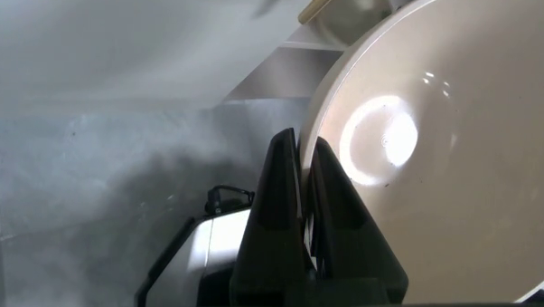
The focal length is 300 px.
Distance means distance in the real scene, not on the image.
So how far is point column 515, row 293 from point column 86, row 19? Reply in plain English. Straight line: 0.34 metres.
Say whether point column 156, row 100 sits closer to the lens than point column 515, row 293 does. No.
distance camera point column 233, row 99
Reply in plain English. Approximately 0.66 metres.
